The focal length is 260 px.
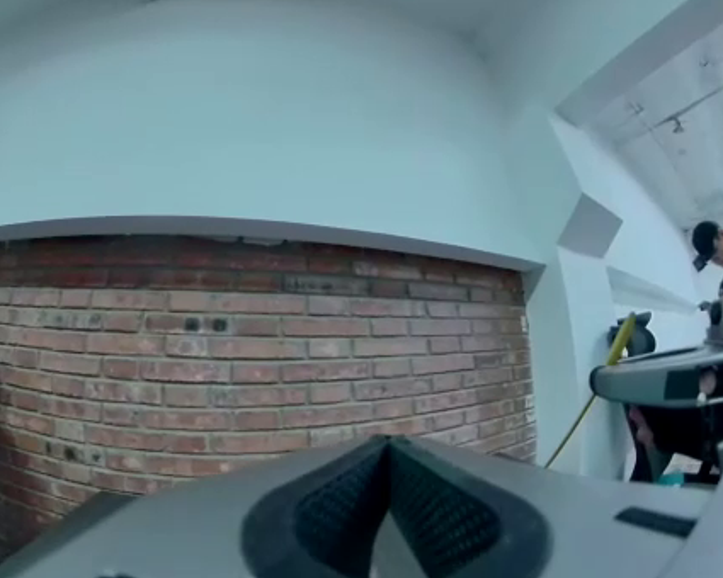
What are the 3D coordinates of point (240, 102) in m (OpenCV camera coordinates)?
(-0.359, -0.543, 0.643)

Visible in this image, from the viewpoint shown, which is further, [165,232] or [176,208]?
[165,232]

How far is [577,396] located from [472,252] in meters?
0.619

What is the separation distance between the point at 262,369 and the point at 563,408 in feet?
3.222

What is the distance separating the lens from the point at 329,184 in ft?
2.106

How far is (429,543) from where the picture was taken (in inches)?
2.44

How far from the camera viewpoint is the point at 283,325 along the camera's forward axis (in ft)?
2.122

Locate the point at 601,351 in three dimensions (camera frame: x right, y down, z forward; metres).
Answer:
(0.901, 0.221, 0.708)

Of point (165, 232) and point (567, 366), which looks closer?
point (165, 232)

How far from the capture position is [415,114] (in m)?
0.828

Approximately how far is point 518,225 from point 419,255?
40.1 centimetres

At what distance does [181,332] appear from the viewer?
0.574 metres

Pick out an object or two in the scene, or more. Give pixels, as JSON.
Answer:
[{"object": "spoon", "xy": [621, 340]}]

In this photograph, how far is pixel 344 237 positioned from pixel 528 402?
88.3 cm

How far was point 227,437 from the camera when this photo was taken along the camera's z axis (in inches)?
20.89

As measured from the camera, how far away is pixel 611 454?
1.946 ft

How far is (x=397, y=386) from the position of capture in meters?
0.681

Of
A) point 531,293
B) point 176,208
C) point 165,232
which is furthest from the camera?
point 531,293
